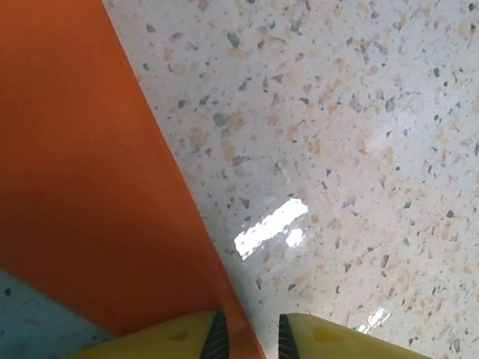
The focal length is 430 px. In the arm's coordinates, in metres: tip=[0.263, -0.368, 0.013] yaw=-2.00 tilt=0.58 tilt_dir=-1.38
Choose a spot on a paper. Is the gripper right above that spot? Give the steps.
Paper: at (0, 108)
Going straight down, the gripper lands at: (242, 325)
Error right in the image ≈ -0.044 m
Error up in the image ≈ 0.048 m
Image right, in the arm's axes = (cos(yaw), sin(yaw)) = (cos(-2.00), sin(-2.00)) = (-0.416, -0.909)
Image up, in the arm's axes = (-sin(yaw), cos(yaw)) = (0.909, -0.416)
Move = error right × image right + error up × image up = -0.044 × (-0.416, -0.909) + 0.048 × (0.909, -0.416) = (0.062, 0.020) m
Target = tip + move = (0.263, -0.368) + (0.062, 0.020) = (0.325, -0.348) m
Distance to move = √(0.062² + 0.020²) = 0.065 m
Lined up (within 0.02 m)? 0.065 ≥ 0.02, so no
